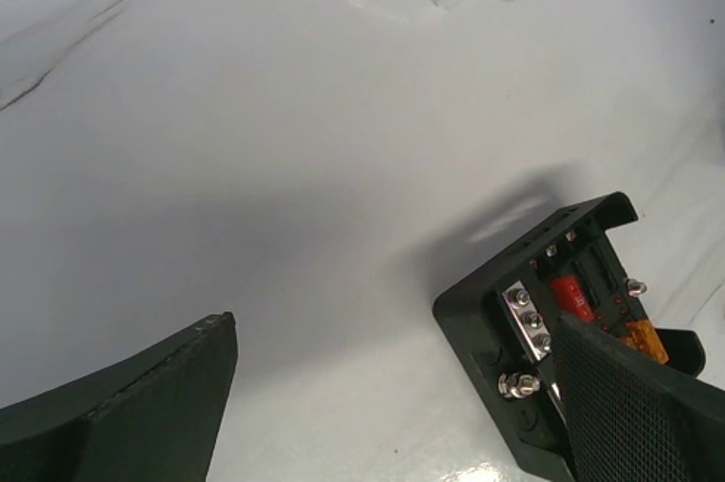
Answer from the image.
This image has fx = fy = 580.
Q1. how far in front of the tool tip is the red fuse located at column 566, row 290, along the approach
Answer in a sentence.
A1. Along where the gripper points, the separation between its tips and the red fuse located at column 566, row 290 is 44 mm.

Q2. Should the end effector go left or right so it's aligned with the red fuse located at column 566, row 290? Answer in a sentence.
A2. Measured against the claw, the red fuse located at column 566, row 290 lies right.

